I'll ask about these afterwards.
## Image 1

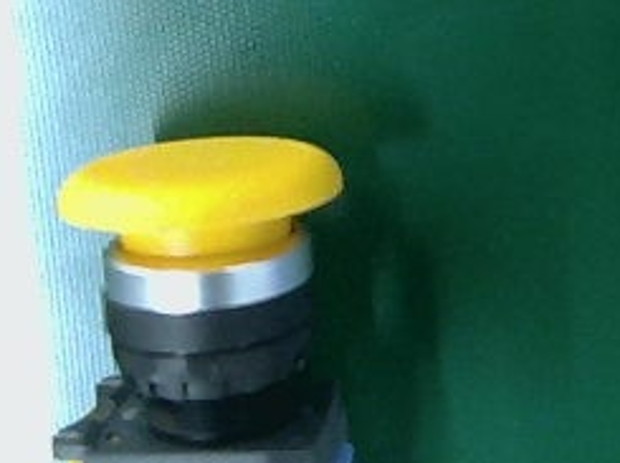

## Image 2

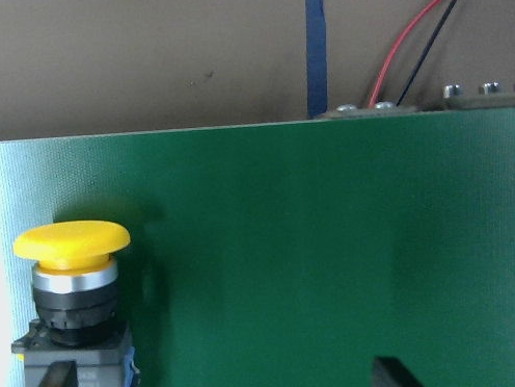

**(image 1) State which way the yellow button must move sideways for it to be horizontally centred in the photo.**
Right.

